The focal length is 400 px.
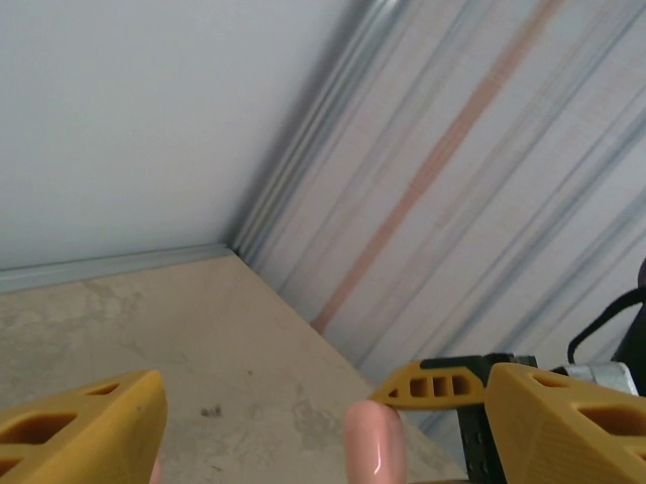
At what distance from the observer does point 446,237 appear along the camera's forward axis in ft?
2.427

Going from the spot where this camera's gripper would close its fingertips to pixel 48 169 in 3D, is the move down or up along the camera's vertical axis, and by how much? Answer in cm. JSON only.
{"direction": "up", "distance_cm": 13.3}

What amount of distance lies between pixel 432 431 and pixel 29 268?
0.760 m

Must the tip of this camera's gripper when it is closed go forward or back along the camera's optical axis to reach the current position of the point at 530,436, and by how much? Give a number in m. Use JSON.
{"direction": "back", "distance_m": 0.020}

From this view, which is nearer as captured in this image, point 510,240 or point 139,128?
point 139,128

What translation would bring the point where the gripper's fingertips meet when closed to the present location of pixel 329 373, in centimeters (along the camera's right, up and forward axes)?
(1.6, -20.2, 61.6)

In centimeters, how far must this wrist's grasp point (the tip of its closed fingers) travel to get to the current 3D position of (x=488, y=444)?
19.8

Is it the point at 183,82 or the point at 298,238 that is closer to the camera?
the point at 183,82

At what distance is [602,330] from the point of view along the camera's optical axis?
0.637 meters

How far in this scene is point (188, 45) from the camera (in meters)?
0.572

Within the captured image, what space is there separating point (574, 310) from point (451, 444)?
0.345 m

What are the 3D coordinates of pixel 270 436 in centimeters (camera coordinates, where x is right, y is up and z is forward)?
(-6.6, -26.0, 52.6)

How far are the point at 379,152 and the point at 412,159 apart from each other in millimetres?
70

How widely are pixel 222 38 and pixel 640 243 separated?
719mm

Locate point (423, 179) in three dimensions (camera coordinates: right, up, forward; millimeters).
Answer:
(198, 118, 752)

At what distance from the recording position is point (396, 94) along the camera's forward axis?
76.4 centimetres

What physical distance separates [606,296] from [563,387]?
0.693 metres

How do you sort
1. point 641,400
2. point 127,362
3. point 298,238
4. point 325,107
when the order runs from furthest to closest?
point 298,238, point 325,107, point 127,362, point 641,400

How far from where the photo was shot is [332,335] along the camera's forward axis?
0.865 metres

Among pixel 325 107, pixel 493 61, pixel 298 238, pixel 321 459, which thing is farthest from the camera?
pixel 298 238

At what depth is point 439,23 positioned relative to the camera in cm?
71.6

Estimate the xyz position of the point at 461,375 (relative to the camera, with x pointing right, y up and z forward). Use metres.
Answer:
(0.080, -0.075, 0.221)

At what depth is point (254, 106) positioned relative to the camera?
761mm

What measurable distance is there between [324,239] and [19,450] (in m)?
0.797

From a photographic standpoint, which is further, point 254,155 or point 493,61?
point 254,155

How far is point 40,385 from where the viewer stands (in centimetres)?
41.8

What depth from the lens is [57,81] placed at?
1.548ft
